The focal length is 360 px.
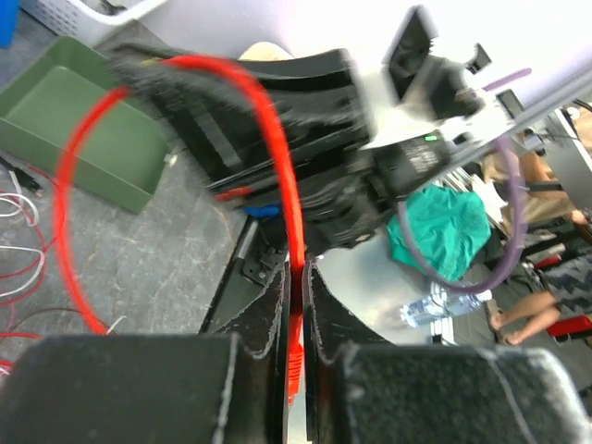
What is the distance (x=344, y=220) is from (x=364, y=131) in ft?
0.288

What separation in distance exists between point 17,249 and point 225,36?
0.536m

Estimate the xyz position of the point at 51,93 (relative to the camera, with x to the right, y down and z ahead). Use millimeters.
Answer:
(-351, -182, 503)

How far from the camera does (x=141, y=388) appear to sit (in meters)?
0.034

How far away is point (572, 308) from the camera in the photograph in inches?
97.76

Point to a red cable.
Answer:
[287, 199]

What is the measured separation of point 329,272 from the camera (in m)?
0.124

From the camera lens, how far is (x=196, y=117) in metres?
0.185

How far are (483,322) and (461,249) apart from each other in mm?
2051

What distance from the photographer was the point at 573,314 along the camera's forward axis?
8.146 feet

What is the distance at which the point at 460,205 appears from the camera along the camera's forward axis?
35.35 inches

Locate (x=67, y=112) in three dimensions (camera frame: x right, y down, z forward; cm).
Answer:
(-33.1, -15.7, 50.7)

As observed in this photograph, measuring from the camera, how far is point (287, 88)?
0.653 feet

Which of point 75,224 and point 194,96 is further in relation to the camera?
point 75,224

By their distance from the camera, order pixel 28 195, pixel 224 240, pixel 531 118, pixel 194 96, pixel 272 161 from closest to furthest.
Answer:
pixel 194 96 < pixel 272 161 < pixel 28 195 < pixel 224 240 < pixel 531 118

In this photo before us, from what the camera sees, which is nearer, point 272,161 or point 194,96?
point 194,96

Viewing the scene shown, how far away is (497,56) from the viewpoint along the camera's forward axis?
2.140ft

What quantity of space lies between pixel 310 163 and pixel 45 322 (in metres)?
0.362
